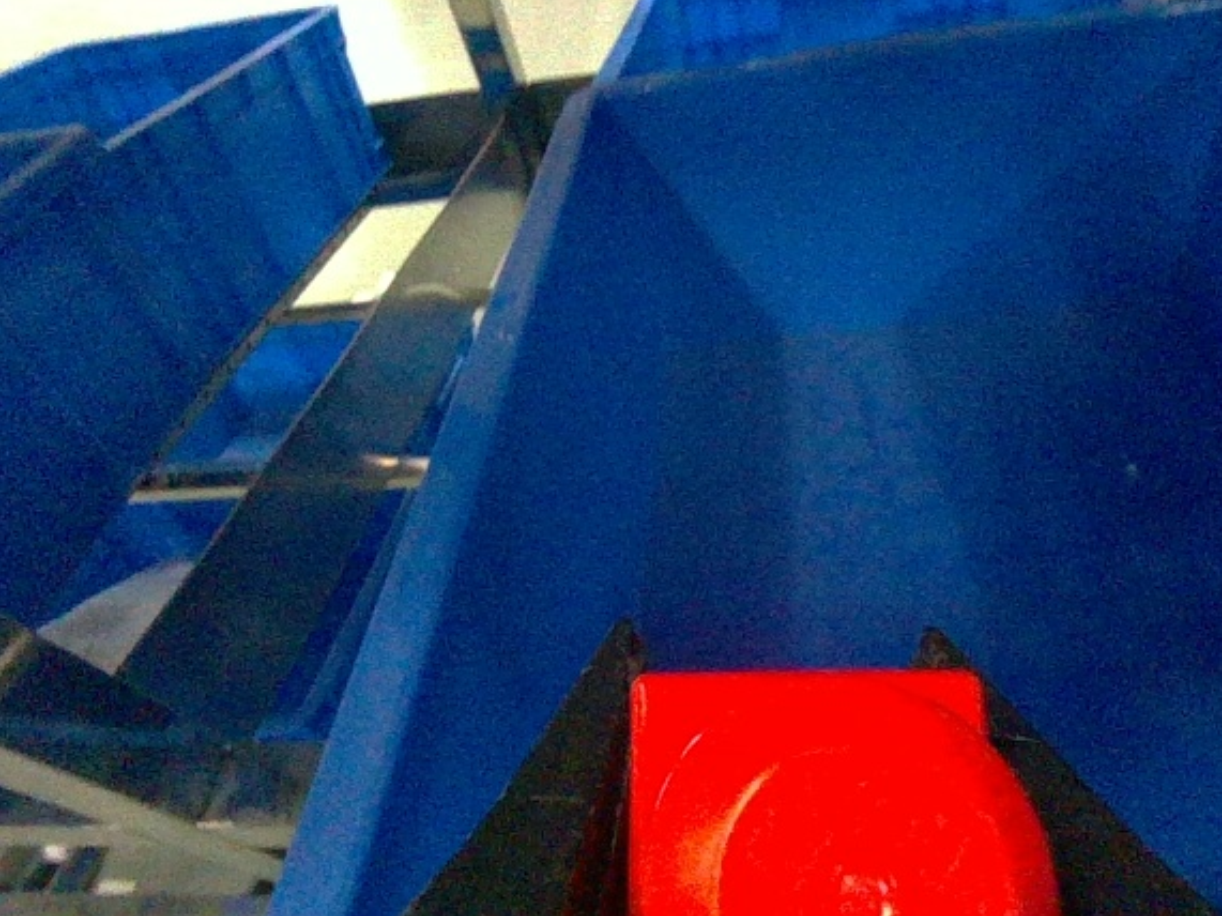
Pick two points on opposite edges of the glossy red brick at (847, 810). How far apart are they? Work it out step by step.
Real size ≈ 3.0 cm
Edge pixels: (630, 810), (1034, 810)
Size in pixels = 1034 − 630 = 404 px
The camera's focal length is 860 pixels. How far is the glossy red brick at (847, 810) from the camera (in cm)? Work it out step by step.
Distance from the camera = focal length × real size / size in pixels = 860 × 3.0 / 404 = 6.4 cm
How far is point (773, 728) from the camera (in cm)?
6.8
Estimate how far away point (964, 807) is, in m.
0.06
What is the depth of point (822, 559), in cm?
41.7
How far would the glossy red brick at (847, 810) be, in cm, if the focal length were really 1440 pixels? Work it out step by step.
Distance from the camera = focal length × real size / size in pixels = 1440 × 3.0 / 404 = 10.7 cm
